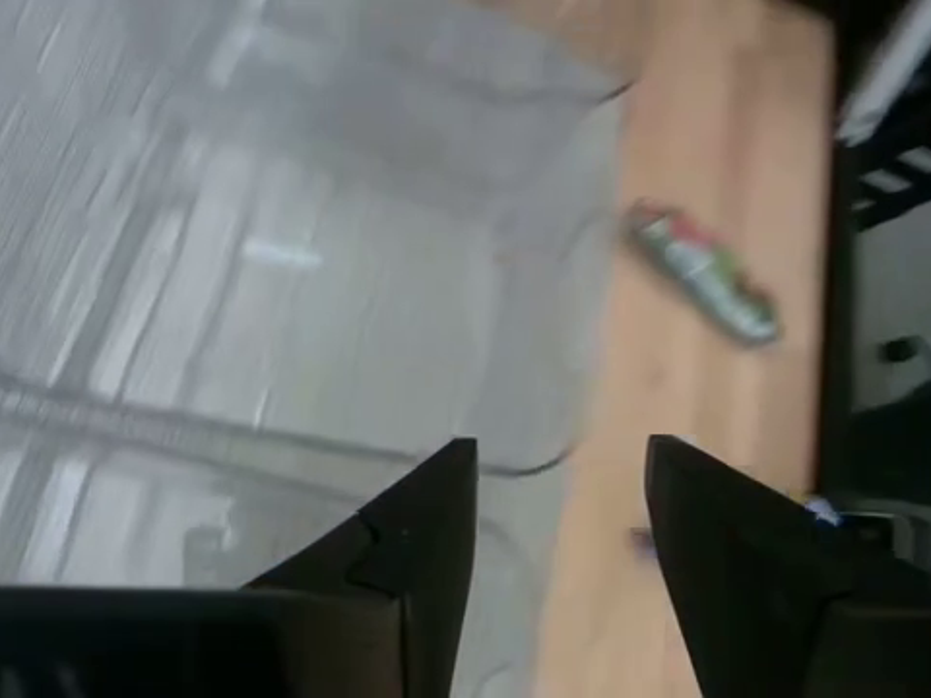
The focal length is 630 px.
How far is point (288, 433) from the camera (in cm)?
32.5
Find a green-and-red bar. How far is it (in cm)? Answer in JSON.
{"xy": [701, 276], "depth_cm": 39.7}
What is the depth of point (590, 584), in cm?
35.9
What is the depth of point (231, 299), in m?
0.324
